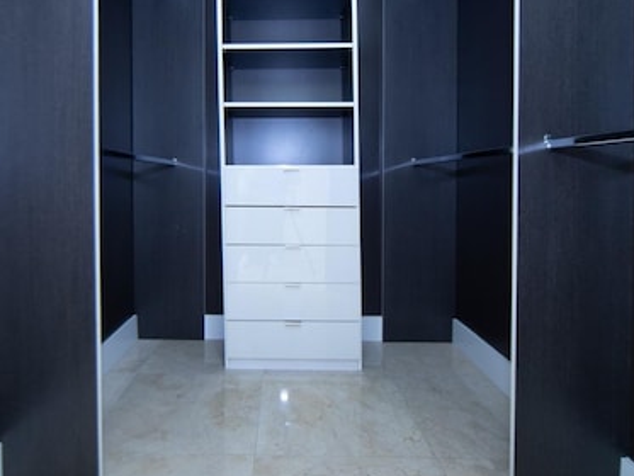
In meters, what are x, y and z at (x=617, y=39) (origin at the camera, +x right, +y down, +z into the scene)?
(0.79, -0.53, 1.29)

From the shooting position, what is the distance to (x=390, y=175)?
2.66 m

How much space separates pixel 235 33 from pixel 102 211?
1165 millimetres

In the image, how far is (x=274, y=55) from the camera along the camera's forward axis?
8.00 feet

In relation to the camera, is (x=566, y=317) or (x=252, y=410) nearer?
(x=566, y=317)

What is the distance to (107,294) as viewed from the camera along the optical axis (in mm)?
2183

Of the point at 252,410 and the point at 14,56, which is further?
the point at 252,410

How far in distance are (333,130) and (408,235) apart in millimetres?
720

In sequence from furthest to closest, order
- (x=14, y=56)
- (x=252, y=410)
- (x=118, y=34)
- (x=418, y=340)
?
(x=418, y=340), (x=118, y=34), (x=252, y=410), (x=14, y=56)

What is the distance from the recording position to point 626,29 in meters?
1.29

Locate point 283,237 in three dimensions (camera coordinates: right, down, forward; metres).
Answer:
(-0.17, -0.01, 2.21)

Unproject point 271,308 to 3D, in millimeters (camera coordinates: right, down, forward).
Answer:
(-227, 322, 2243)

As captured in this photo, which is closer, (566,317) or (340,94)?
(566,317)

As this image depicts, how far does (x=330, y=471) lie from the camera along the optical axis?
4.95ft

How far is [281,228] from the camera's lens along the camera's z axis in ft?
7.23

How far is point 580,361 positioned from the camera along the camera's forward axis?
4.48ft

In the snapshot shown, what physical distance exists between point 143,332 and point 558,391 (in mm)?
2028

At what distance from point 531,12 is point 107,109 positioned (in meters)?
1.78

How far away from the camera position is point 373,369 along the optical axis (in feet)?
7.68

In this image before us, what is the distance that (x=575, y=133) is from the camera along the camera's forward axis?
1.31 meters

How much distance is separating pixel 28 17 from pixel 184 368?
164cm

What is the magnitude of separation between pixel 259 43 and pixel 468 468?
2.05 metres

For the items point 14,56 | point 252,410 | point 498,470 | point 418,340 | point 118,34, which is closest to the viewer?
point 14,56
